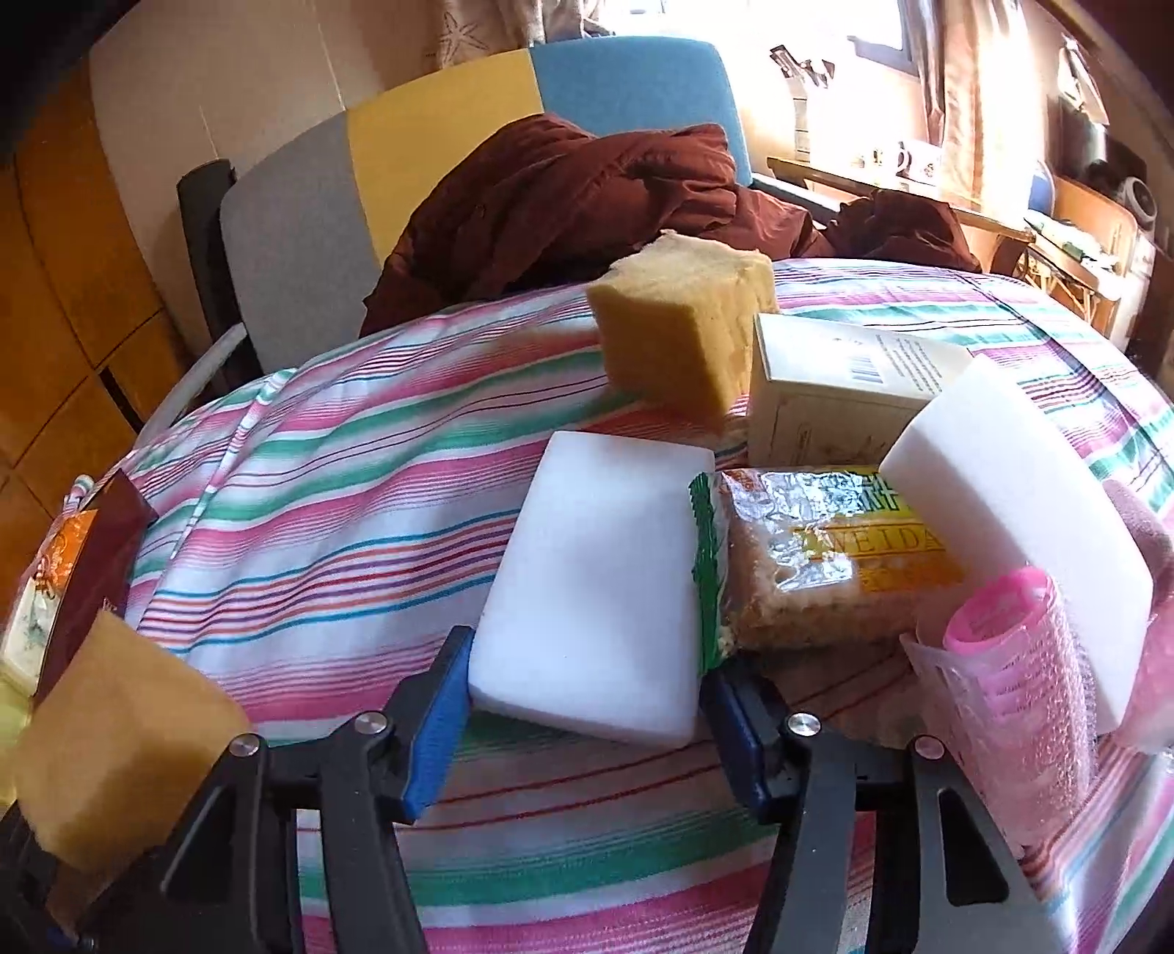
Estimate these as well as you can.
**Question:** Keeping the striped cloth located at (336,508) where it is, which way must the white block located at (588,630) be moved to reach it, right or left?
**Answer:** left

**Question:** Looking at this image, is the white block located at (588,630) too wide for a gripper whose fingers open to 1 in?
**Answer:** yes

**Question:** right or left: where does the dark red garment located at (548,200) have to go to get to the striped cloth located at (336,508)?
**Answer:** left

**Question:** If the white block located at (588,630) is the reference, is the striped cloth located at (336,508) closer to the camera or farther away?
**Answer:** farther

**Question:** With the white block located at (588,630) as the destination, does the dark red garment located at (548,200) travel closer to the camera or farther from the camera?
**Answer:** closer

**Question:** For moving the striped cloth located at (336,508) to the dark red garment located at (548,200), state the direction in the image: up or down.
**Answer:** up

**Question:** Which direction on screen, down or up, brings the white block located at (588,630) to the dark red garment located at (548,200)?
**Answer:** up

